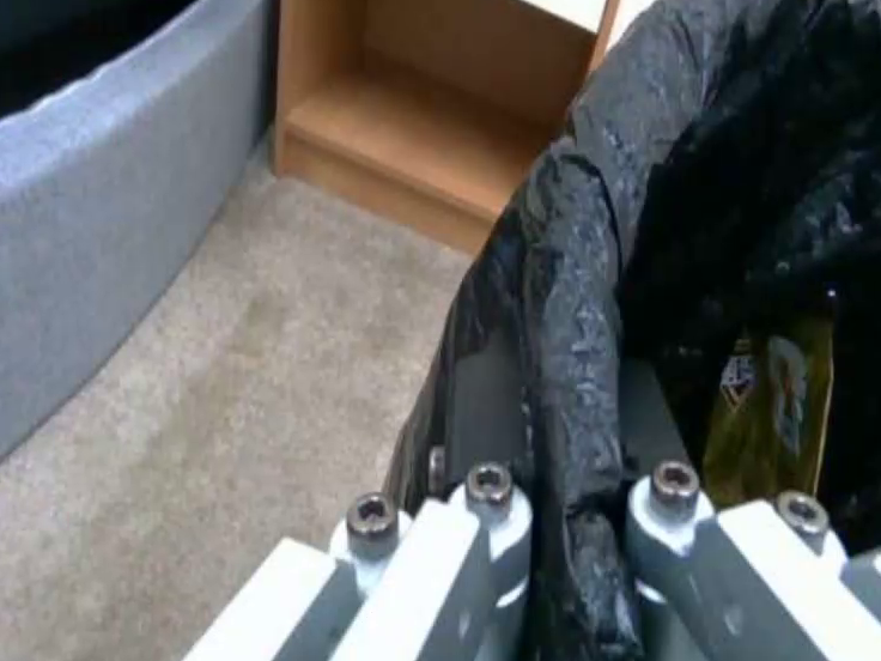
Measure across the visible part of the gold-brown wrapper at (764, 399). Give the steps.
Physical size: about 3.9 cm
Endpoints: (717, 394), (828, 408)
Size in the image = sqrt((828 - 717)^2 + (408 - 394)^2) = 112 px
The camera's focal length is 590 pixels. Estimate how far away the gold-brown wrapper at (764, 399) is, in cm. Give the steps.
Distance = focal length * physical size / size in the image = 590 * 3.9 / 112 = 20.5 cm
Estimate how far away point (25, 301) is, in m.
0.45
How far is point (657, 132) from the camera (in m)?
0.13
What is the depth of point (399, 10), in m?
1.00
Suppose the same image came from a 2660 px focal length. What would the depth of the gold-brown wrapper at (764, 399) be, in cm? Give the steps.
Distance = focal length * physical size / size in the image = 2660 * 3.9 / 112 = 92.6 cm
